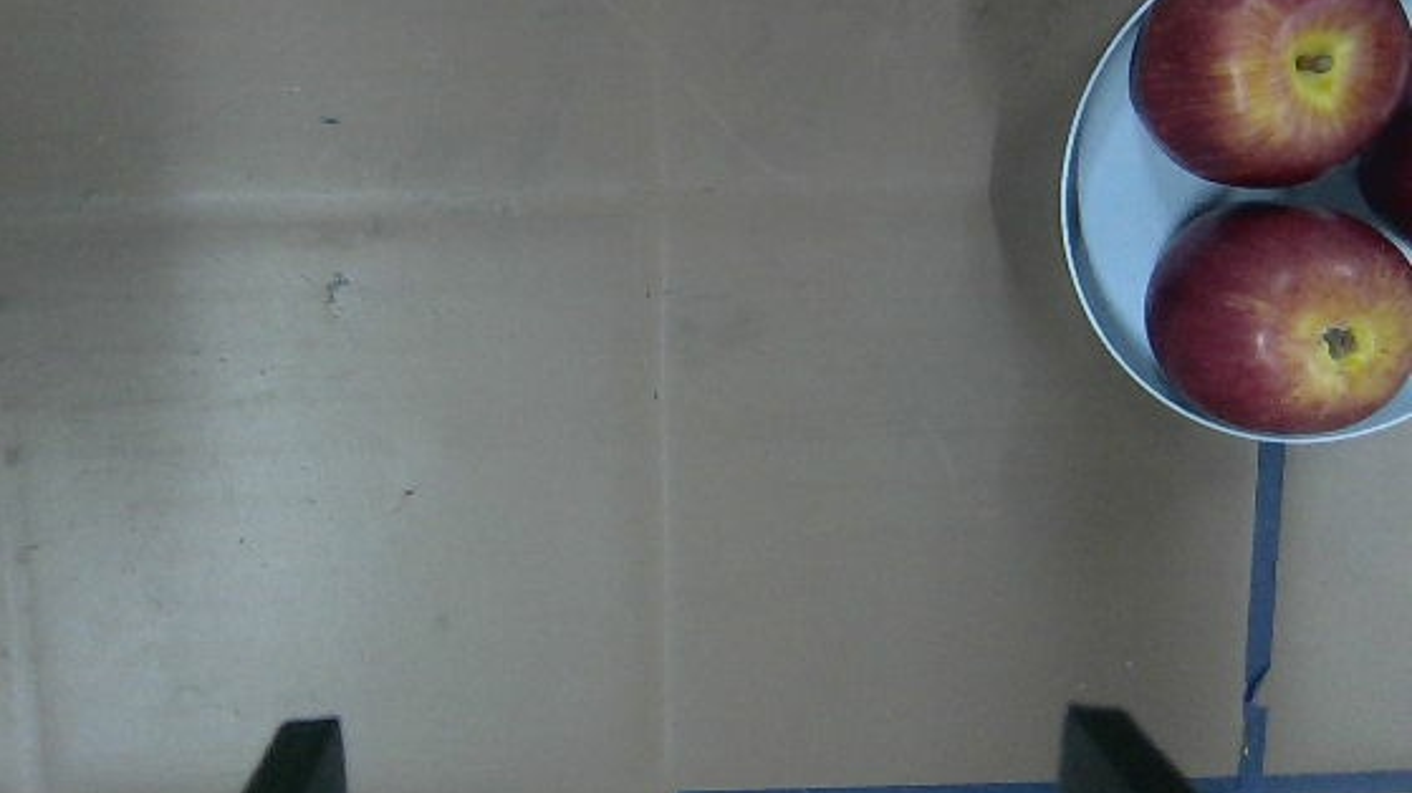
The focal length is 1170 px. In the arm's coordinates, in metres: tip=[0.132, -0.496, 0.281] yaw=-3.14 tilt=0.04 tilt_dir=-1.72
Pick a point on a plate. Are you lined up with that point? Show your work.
Plate: at (1127, 198)
Spot straight below the gripper: (638, 419)
Offset right in the picture ≈ 0.180 m
Offset up in the picture ≈ 0.079 m
Picture right, in the arm's axes = (cos(yaw), sin(yaw)) = (cos(-3.14), sin(-3.14)) = (-1.000, -0.002)
Picture up, in the arm's axes = (-sin(yaw), cos(yaw)) = (0.002, -1.000)
Move = offset right × picture right + offset up × picture up = 0.180 × (-1.000, -0.002) + 0.079 × (0.002, -1.000) = (-0.180, -0.079) m
Goal = tip + move = (0.132, -0.496) + (-0.180, -0.079) = (-0.048, -0.575) m
Length of the move = √((-0.180)² + (-0.079)²) = 0.197 m
Lined up (within 0.02 m)? 0.197 ≥ 0.02, so no
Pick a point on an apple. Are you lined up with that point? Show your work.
Apple: at (1274, 51)
Spot straight below the gripper: (638, 419)
Offset right in the picture ≈ 0.196 m
Offset up in the picture ≈ 0.121 m
Picture right, in the arm's axes = (cos(yaw), sin(yaw)) = (cos(-3.14), sin(-3.14)) = (-1.000, -0.002)
Picture up, in the arm's axes = (-sin(yaw), cos(yaw)) = (0.002, -1.000)
Move = offset right × picture right + offset up × picture up = 0.196 × (-1.000, -0.002) + 0.121 × (0.002, -1.000) = (-0.196, -0.121) m
Goal = tip + move = (0.132, -0.496) + (-0.196, -0.121) = (-0.064, -0.617) m
Length of the move = √((-0.196)² + (-0.121)²) = 0.230 m
Lined up (within 0.02 m)? 0.230 ≥ 0.02, so no
